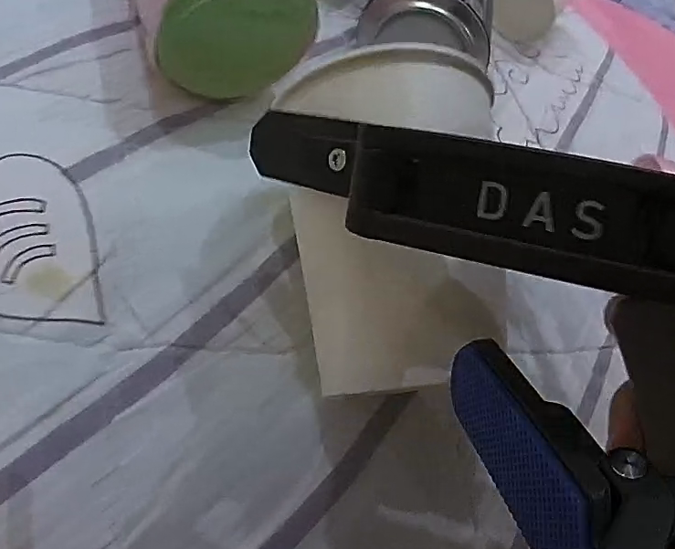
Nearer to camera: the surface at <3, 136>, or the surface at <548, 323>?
the surface at <3, 136>
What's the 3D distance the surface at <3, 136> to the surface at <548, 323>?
22.6 cm
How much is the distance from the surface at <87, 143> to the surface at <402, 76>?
11.3 cm
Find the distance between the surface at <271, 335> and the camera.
17.6 cm
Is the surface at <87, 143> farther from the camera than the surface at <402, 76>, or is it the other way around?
the surface at <87, 143>
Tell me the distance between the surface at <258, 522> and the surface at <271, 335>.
5.9 cm
